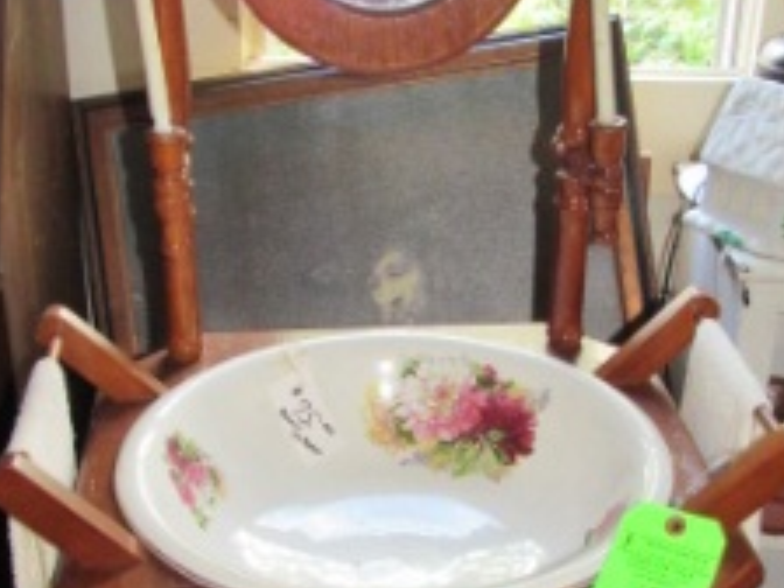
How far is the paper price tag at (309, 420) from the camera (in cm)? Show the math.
Edges: (282, 376), (326, 456)
True size ≈ 8.1 cm
Apparent size = √((326 - 282)² + (456 - 376)²) = 91 px
Focal length ≈ 1380 px
Depth = focal length · true size / apparent size = 1380 · 8.1 / 91 = 122.8 cm
